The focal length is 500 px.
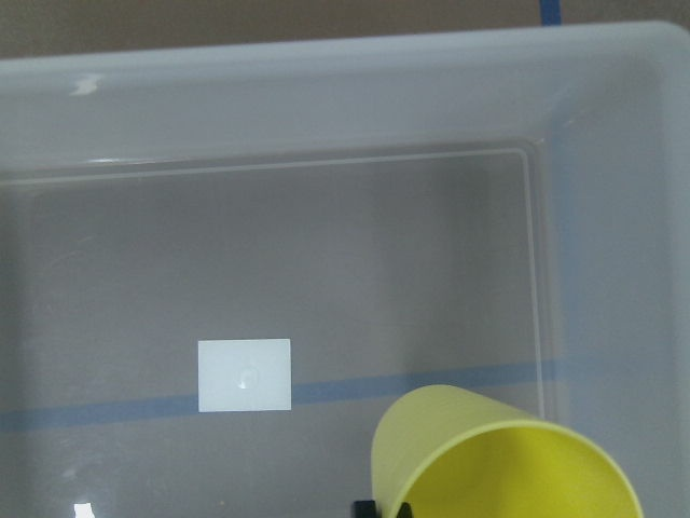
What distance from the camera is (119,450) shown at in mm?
239

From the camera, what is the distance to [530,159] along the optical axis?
0.24 m

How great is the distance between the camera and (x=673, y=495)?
0.536ft

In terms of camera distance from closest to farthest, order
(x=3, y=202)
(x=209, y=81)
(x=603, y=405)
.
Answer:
(x=209, y=81) → (x=603, y=405) → (x=3, y=202)

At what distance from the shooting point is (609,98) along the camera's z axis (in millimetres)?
181

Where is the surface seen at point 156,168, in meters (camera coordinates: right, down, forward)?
(-0.090, -0.044, 0.239)

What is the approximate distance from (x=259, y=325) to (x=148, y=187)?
8.4 centimetres

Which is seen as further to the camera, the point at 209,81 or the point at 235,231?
the point at 235,231

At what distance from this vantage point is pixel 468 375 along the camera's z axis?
24.2 cm

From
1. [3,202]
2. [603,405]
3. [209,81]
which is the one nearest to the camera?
[209,81]

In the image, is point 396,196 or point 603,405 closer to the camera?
point 603,405

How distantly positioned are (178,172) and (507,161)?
0.16 meters

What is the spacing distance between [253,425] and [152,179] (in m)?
0.13

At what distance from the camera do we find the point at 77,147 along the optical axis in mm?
225

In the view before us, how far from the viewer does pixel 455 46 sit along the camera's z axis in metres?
0.15

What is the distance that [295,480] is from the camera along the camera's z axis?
0.790 feet

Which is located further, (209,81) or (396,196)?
(396,196)

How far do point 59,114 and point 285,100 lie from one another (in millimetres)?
82

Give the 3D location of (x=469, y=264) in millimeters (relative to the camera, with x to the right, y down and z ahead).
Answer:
(60, 1, 242)

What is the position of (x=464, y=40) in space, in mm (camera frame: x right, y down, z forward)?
(35, -66, 150)

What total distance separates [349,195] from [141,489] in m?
0.17

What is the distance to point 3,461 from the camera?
23.9 cm

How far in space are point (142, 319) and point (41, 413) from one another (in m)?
0.07
